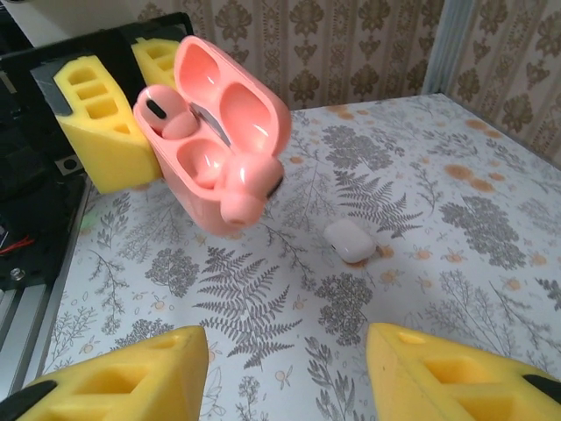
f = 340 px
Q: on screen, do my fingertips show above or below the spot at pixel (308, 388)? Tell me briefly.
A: The fingertips appear above the spot at pixel (308, 388) in the picture.
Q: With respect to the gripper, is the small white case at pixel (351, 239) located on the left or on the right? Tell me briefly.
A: Right.
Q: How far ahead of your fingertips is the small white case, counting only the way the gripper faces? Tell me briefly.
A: 27.1 centimeters from the fingertips.
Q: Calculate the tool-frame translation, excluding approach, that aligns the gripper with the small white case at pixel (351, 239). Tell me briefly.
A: Go 7.9 centimeters to the right and 12.5 centimeters down.
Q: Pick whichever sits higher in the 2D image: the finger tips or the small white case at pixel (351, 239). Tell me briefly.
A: The small white case at pixel (351, 239) is higher in the 2D image.
